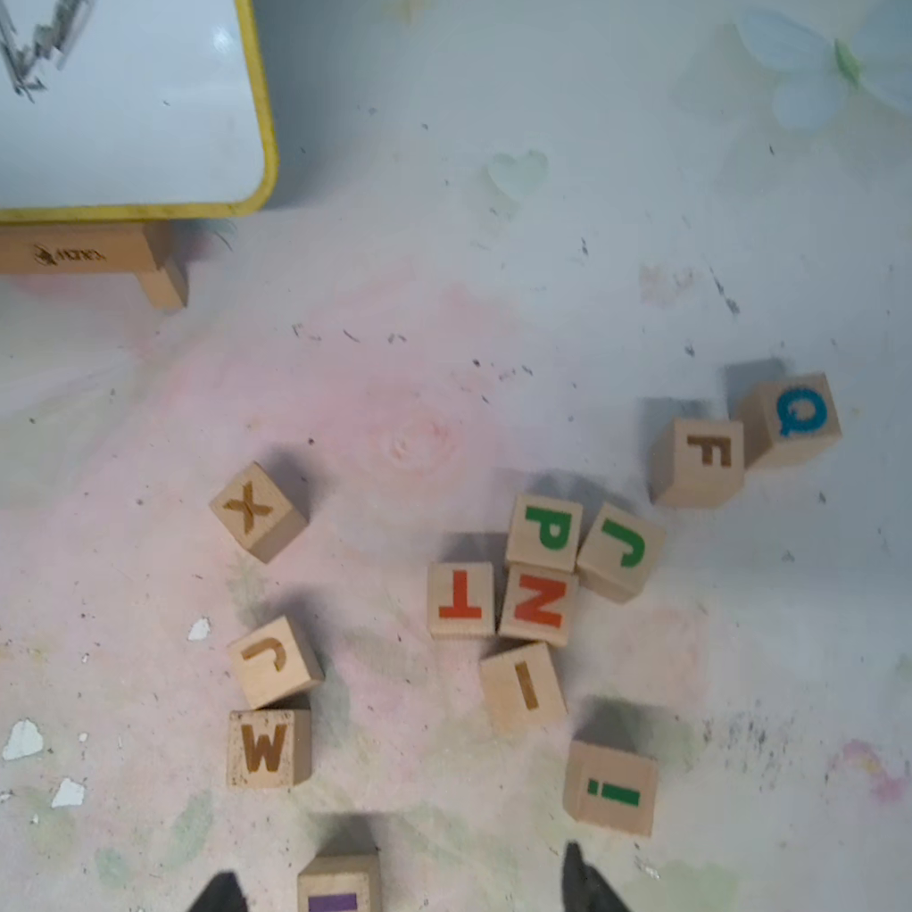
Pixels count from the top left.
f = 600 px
1. Is the small light-wood letter cube at x=277, y=667 too wide to go between the gripper's fingers at their full opening of 6.6 centimeters?
No
2. The small light-wood letter cube at x=277, y=667: which way does the light-wood letter block at x=788, y=413 have to move to get there, right or left?
left
3. Looking at the picture, is the small light-wood letter cube at x=277, y=667 down or up from the light-wood letter block at x=788, y=413? Just say which.
down
